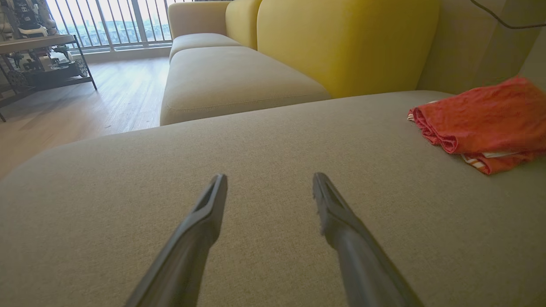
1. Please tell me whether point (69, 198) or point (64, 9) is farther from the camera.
Point (64, 9).
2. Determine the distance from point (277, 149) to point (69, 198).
Roughly 10.8 inches.
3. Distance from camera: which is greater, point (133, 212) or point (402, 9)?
Point (402, 9).
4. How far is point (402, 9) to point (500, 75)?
Roughly 14.3 inches.
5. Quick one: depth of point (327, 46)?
Roughly 31.6 inches.
